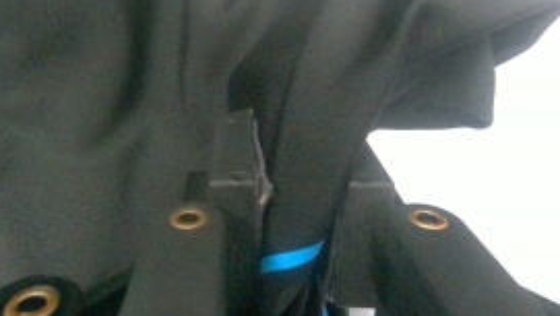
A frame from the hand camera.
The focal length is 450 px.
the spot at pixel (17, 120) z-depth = 0.153 metres
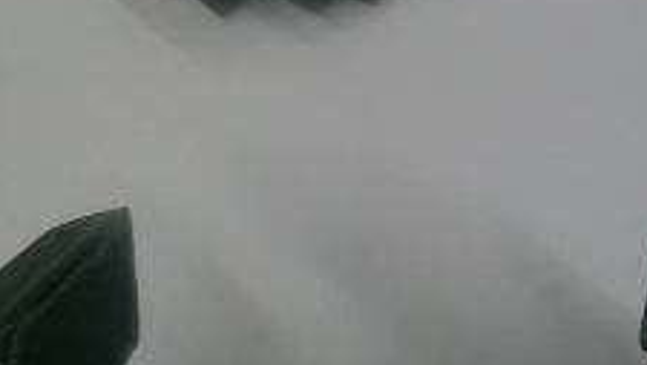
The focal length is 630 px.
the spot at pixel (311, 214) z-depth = 0.161 metres
